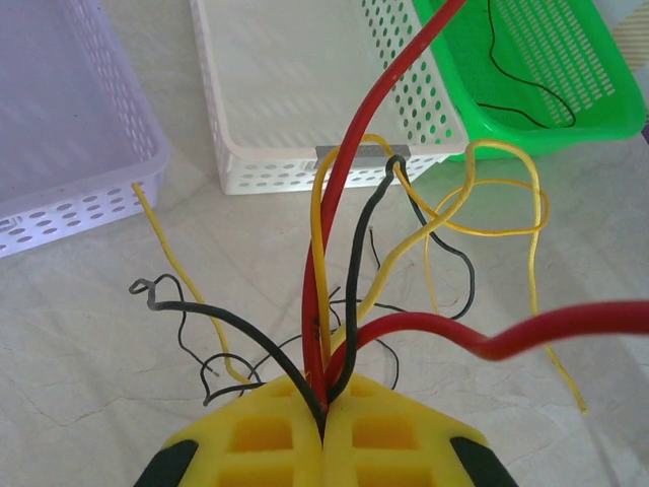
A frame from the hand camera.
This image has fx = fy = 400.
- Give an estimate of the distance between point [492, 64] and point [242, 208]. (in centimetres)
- 40.1 centimeters
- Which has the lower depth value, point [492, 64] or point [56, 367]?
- point [56, 367]
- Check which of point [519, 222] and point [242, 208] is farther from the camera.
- point [519, 222]
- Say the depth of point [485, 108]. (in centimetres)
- 48.3 centimeters
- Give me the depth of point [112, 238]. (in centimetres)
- 29.6 centimeters
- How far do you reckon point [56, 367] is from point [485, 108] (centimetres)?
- 50.2 centimeters
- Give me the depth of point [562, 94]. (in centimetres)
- 49.2 centimeters
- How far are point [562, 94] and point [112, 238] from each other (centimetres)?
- 53.1 centimeters
